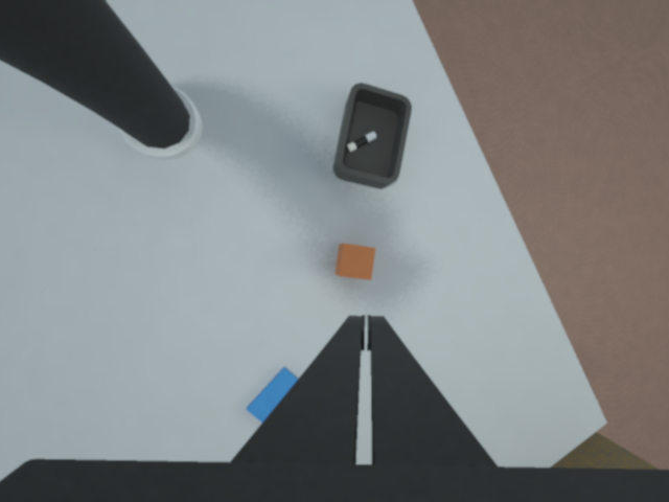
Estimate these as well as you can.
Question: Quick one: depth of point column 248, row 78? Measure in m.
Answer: About 0.465m.

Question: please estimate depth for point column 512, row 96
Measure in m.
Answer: About 1.427m.

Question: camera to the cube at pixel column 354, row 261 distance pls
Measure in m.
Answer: About 0.438m.

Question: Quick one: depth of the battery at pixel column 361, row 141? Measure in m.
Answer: About 0.470m.

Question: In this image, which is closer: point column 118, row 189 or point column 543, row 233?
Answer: Point column 118, row 189.

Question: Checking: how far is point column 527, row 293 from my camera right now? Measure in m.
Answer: About 0.515m.

